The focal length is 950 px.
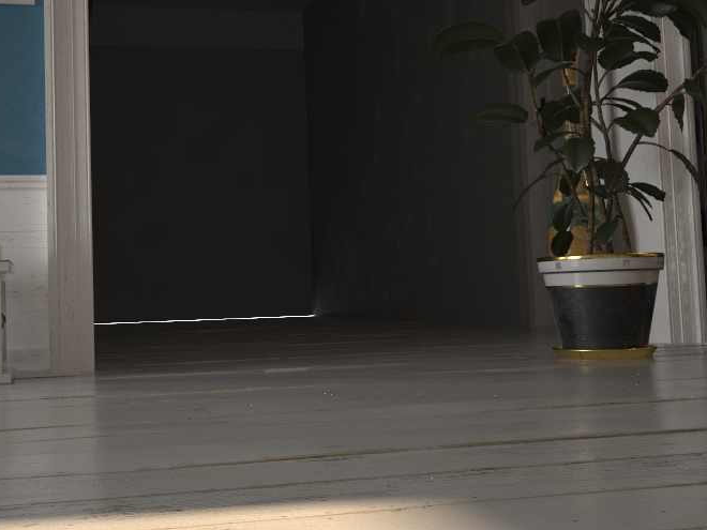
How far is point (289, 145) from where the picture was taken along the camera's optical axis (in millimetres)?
9217

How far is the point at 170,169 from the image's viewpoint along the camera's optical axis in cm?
888

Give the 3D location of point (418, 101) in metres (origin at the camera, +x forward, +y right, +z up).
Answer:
(6.30, 0.43, 1.09)

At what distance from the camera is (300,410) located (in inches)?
68.2

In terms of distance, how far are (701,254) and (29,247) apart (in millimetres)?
2256

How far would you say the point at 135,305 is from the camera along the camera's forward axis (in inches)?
344

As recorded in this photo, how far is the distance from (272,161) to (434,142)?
11.1ft

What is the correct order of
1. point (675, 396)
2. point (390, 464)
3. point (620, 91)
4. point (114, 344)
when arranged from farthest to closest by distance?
1. point (114, 344)
2. point (620, 91)
3. point (675, 396)
4. point (390, 464)

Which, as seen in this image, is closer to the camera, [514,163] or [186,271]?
[514,163]

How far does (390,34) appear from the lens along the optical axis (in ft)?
22.3

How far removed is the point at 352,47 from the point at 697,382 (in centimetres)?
602

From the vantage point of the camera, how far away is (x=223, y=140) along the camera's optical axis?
9030mm

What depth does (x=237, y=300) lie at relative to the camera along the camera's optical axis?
29.6 ft

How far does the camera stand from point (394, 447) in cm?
129

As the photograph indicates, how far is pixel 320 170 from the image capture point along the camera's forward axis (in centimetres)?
877

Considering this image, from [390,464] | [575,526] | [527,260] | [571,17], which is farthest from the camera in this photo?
[527,260]

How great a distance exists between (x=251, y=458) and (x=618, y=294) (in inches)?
68.0

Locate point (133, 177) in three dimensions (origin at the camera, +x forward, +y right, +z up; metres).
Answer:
(8.78, -2.07, 0.83)

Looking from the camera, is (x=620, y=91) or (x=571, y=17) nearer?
(x=571, y=17)

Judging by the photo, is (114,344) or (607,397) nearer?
(607,397)

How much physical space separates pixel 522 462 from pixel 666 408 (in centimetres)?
57

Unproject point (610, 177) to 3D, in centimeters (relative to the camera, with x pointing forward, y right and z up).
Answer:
(271, 72, 25)

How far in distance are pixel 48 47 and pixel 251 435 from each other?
1796 mm
